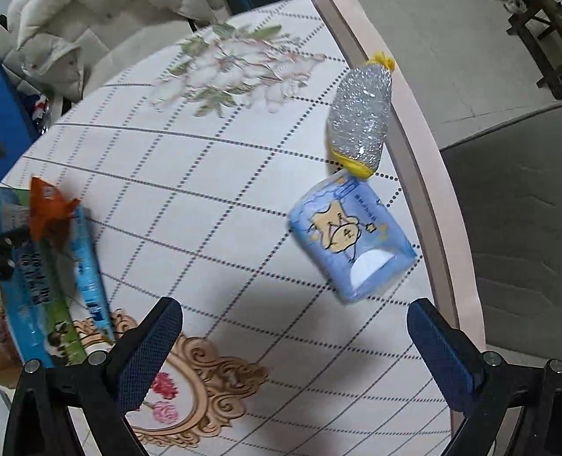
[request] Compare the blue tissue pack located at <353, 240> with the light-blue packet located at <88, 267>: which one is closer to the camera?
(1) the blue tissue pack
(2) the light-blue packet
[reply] (1)
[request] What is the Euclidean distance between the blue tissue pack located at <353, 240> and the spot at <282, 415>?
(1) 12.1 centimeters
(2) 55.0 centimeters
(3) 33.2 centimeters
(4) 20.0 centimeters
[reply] (4)
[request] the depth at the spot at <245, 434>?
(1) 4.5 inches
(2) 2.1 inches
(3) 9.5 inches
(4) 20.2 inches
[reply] (3)
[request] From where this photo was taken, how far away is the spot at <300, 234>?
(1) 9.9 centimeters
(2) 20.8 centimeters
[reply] (2)
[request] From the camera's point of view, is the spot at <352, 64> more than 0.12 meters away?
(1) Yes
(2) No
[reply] (1)
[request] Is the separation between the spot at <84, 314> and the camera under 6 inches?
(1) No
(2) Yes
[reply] (1)
